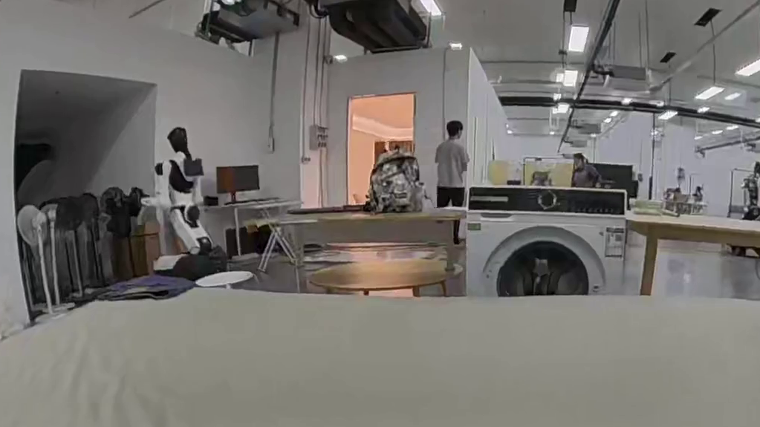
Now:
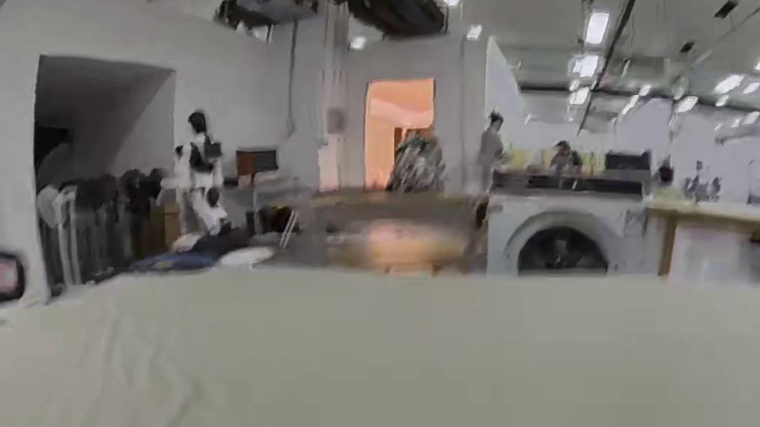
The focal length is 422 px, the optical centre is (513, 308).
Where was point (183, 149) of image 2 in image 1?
[163, 167]
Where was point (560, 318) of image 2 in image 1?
[540, 343]
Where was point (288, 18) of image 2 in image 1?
[270, 32]
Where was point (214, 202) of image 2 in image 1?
[194, 221]
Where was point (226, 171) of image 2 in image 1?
[206, 190]
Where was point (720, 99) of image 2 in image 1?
[701, 108]
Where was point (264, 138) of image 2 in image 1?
[245, 155]
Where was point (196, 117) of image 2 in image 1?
[177, 134]
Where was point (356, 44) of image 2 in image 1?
[338, 58]
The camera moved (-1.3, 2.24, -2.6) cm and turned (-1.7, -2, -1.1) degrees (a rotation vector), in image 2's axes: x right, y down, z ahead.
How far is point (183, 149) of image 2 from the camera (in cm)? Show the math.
Match in image 1: (163, 167)
Lens distortion: too large to triangulate
Depth ~ 283.3 cm
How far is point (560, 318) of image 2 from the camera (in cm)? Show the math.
Match in image 1: (540, 343)
Lens distortion: small
Without the rotation = (540, 343) rotated by (1.7, 2, 1.1) degrees = (554, 331)
Shift in y = 331 - 318 = 13 px
Pixels from centre = 331 - 308 = 23 px
Depth = (focal length * move down - pixels from centre * move ahead) / shift = (422 * 2.24 - 23 * (-2.6)) / 13 = (945.28 - (-59.8)) / 13 = 1005.08 / 13 = 77.3 cm
